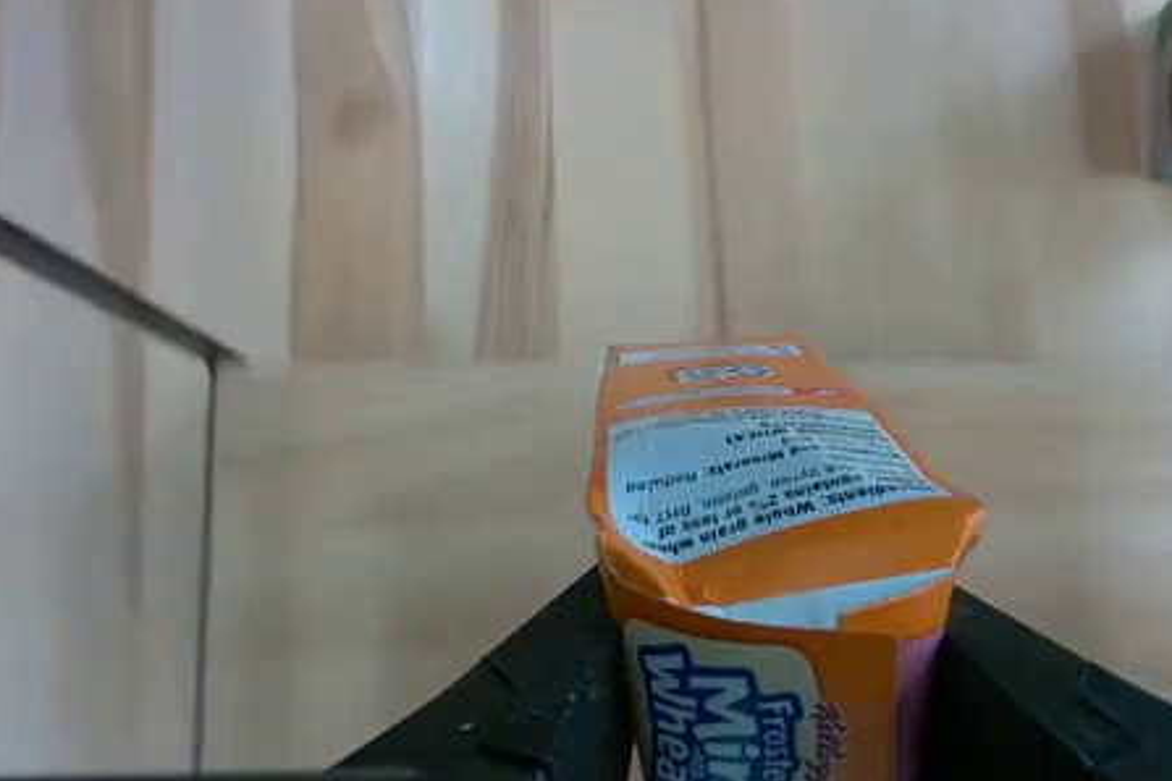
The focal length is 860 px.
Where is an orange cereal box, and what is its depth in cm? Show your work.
Position in the image: (790, 530)
Edge pixels: (625, 635), (939, 635)
Size in the image = 939 - 625 = 314 px
Real size ~ 3.0 cm
Distance from the camera = focal length * real size / size in the image = 860 * 3.0 / 314 = 8.2 cm
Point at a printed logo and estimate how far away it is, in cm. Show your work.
Position in the image: (727, 695)
Edge pixels: (643, 746), (811, 718)
Size in the image = sqrt((811 - 643)**2 + (746 - 718)**2) = 170 px
Real size ~ 1.7 cm
Distance from the camera = focal length * real size / size in the image = 860 * 1.7 / 170 = 8.6 cm
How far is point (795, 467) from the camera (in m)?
0.091
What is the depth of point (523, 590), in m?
0.232
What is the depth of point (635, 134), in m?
0.298
